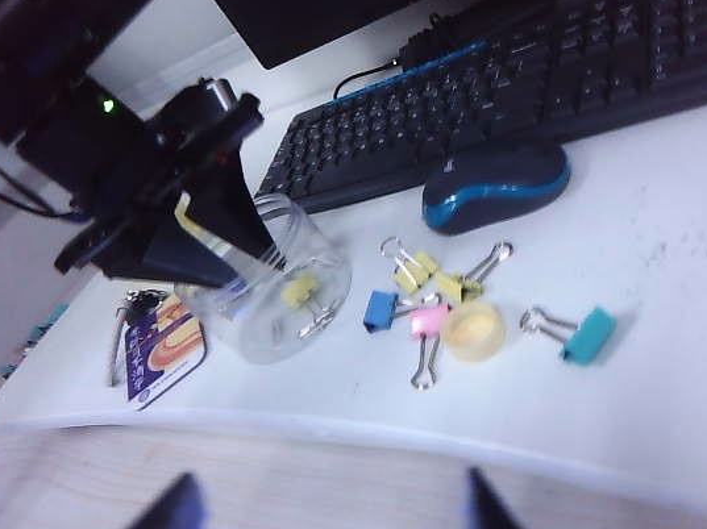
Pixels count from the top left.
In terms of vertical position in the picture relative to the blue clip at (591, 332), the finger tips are further down.
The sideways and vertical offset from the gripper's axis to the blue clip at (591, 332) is 9.4 cm right and 9.2 cm down.
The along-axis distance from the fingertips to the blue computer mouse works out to 26.5 cm.
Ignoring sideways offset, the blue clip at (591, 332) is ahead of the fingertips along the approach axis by 14.7 cm.
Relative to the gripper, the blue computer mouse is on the right.
